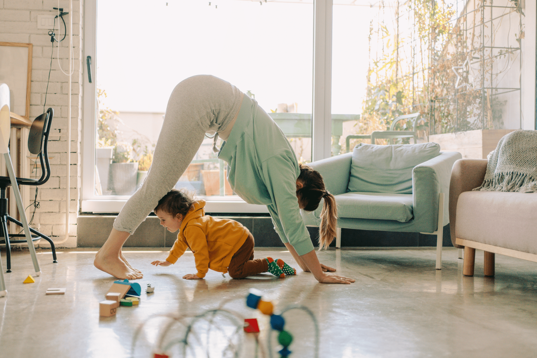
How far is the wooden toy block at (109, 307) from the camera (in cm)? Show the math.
Edges: (99, 306), (117, 306)
Physical span: about 5.8 cm
Span in the image = 117 - 99 = 18 px
Focal length: about 410 px
Distance = focal length * physical span / span in the image = 410 * 5.8 / 18 = 132.1 cm
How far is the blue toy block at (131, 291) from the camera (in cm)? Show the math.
Edges: (114, 283), (140, 287)
Physical span: about 10.2 cm
Span in the image = sqrt((140 - 114)^2 + (287 - 283)^2) = 26 px
Distance = focal length * physical span / span in the image = 410 * 10.2 / 26 = 160.8 cm
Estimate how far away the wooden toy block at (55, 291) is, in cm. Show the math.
Edges: (45, 291), (65, 291)
Physical span: about 7.7 cm
Span in the image = 65 - 45 = 20 px
Distance = focal length * physical span / span in the image = 410 * 7.7 / 20 = 157.8 cm
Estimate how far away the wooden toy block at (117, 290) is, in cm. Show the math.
Edges: (105, 297), (130, 285)
Physical span: about 10.1 cm
Span in the image = sqrt((130 - 105)^2 + (297 - 285)^2) = 28 px
Distance = focal length * physical span / span in the image = 410 * 10.1 / 28 = 147.9 cm
